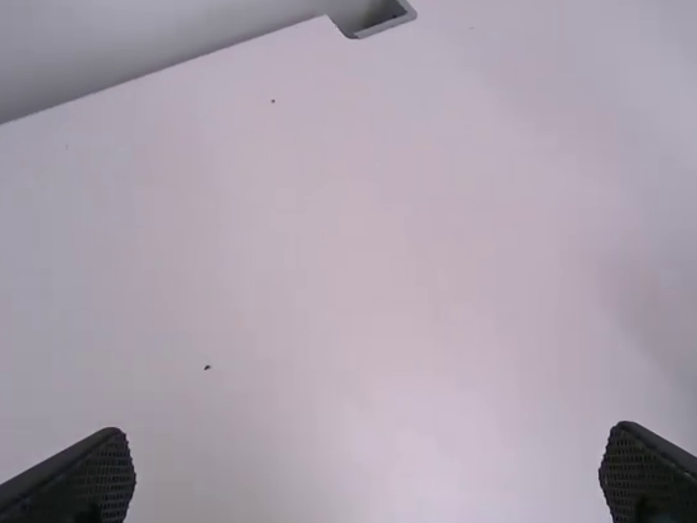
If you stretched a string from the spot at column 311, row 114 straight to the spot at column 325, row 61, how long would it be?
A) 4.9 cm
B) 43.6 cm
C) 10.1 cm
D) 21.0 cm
A
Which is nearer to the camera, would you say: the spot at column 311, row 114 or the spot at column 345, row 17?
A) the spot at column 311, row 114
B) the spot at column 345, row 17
A
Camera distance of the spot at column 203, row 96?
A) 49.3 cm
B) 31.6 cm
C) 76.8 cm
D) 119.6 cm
B
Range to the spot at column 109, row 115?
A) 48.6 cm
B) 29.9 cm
B
